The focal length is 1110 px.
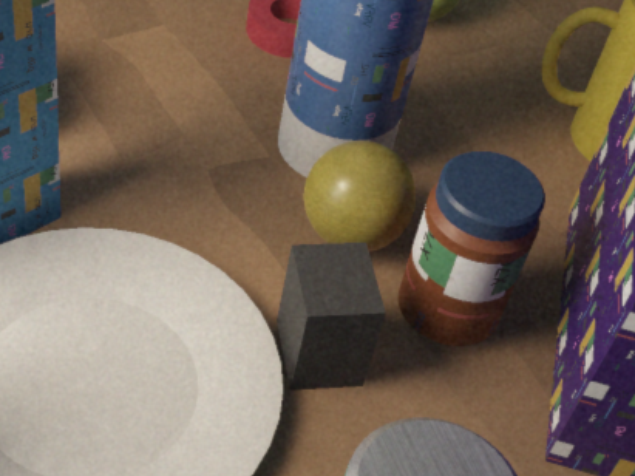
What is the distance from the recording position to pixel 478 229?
566 millimetres

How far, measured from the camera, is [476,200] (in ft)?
1.87

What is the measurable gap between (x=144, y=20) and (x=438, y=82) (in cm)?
21.8

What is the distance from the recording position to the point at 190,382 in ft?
1.93

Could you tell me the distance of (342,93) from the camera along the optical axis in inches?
25.93

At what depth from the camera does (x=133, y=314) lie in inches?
24.15

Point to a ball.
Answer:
[360, 195]

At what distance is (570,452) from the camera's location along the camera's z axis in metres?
0.58

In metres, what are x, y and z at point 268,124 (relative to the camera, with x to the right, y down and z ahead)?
(-0.033, -0.077, 0.744)

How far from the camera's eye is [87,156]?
698 mm

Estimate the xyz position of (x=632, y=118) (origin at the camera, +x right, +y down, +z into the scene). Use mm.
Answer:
(171, -65, 612)

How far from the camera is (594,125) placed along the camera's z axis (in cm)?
75.3

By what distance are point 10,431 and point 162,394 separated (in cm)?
8.1
